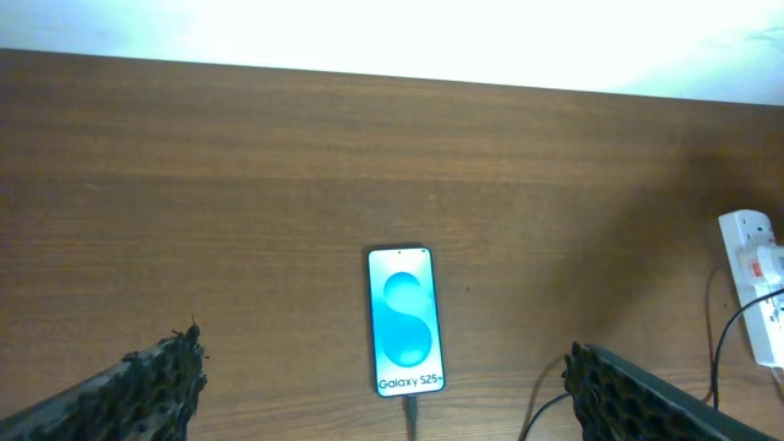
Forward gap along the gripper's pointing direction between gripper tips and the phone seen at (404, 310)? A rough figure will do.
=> For the fingertips to be even with the phone seen at (404, 310), the arm must advance 29 centimeters.
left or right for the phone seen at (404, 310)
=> Compared with the jaws, the phone seen at (404, 310) is off to the right.
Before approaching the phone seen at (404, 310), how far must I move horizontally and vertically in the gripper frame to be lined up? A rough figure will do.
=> The sideways and vertical offset from the gripper's axis to the phone seen at (404, 310) is 1 centimeter to the right and 21 centimeters down.
